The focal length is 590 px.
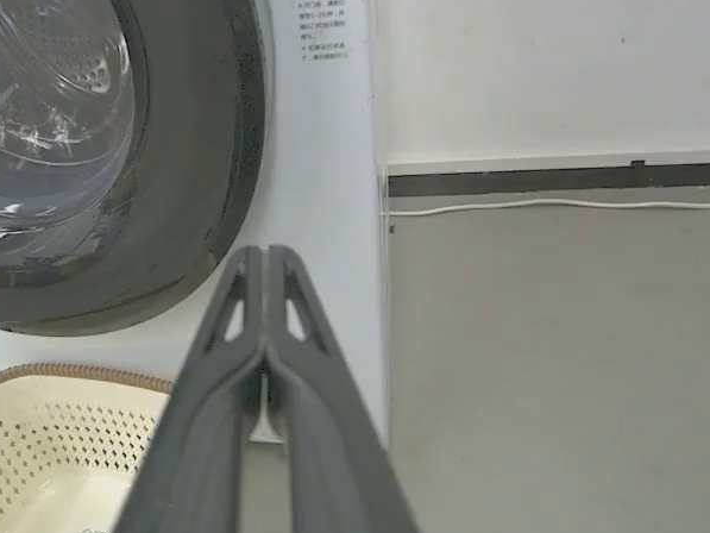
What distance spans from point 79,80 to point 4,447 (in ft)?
1.351

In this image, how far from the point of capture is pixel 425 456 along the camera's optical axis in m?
0.665

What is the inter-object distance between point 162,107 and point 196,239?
0.314 ft

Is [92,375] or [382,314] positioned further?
[92,375]

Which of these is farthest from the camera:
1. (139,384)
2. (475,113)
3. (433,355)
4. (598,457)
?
(475,113)

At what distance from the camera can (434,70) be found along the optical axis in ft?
3.010

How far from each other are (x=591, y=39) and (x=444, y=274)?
1.298 ft

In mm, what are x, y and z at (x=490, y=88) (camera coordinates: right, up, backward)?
(205, 275, -932)

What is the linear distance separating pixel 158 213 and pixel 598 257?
0.701 meters

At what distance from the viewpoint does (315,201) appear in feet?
1.444

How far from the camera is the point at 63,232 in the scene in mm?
438

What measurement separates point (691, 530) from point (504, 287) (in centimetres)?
36.0

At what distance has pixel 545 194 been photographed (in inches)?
40.40

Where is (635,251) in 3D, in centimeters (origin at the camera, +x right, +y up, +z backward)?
(39.5, 2.3, -91.0)

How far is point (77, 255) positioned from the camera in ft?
1.430

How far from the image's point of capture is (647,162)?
98.5cm

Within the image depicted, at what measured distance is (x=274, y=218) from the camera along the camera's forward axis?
451 millimetres

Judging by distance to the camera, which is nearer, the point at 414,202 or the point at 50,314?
the point at 50,314

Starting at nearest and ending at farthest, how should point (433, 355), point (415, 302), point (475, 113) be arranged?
1. point (433, 355)
2. point (415, 302)
3. point (475, 113)

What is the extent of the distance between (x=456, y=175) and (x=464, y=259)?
0.172 m

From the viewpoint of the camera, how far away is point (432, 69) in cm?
91.5

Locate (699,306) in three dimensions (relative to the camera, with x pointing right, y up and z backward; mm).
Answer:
(430, -49, -817)
